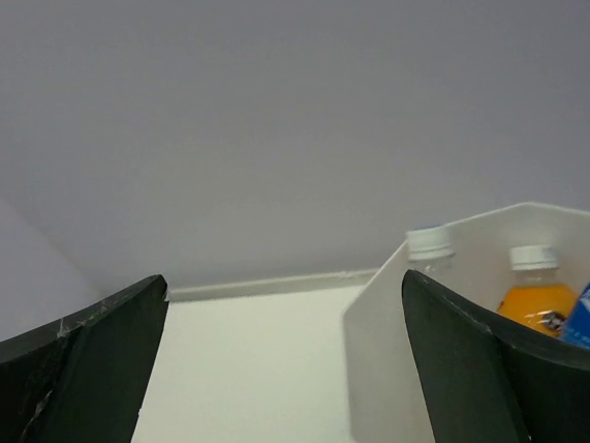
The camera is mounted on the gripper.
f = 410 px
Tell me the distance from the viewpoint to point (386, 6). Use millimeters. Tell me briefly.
437 mm from the camera.
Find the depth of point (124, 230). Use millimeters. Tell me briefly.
Somewhere near 828 mm.
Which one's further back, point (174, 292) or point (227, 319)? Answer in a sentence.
Point (174, 292) is farther.
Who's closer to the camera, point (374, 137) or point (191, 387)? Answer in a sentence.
Point (374, 137) is closest.
